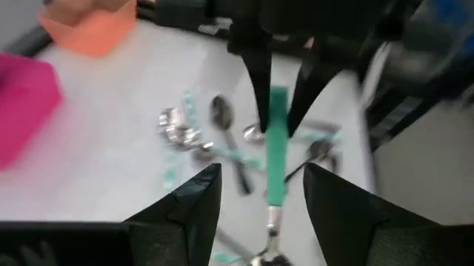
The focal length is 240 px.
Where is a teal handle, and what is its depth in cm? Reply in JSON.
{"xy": [277, 129], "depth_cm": 19.1}
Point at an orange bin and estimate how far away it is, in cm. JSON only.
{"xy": [87, 25], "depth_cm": 58.0}
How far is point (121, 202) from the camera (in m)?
0.360
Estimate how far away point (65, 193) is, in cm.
35.3
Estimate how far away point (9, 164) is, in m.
0.361
